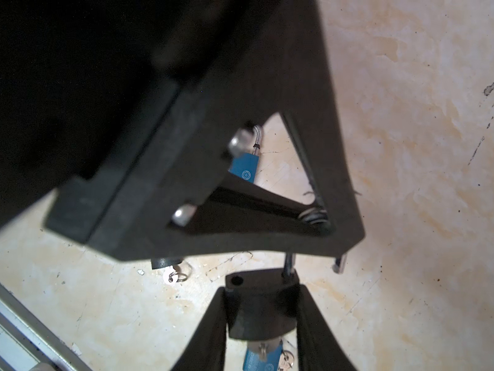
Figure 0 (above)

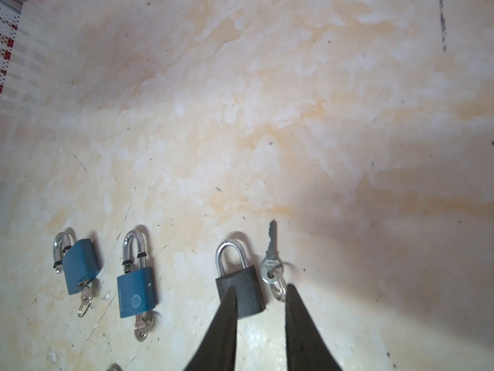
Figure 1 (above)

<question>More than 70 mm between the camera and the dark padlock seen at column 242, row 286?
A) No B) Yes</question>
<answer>B)</answer>
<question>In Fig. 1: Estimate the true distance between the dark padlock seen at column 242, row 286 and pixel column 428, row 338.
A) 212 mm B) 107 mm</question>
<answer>B)</answer>
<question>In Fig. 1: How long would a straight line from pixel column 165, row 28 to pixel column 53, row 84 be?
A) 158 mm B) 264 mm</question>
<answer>B)</answer>
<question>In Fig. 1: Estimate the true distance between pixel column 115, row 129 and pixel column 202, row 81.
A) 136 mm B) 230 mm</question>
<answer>A)</answer>
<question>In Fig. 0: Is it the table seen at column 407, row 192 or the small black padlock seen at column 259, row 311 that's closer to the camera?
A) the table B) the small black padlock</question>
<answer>B)</answer>
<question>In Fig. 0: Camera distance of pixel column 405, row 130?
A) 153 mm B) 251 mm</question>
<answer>B)</answer>
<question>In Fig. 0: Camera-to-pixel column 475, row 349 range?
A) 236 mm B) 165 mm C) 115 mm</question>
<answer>A)</answer>
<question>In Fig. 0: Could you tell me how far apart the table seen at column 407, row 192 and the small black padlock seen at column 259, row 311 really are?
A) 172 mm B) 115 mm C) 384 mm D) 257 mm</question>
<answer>D)</answer>
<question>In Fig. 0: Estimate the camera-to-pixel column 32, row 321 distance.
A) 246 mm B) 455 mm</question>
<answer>A)</answer>
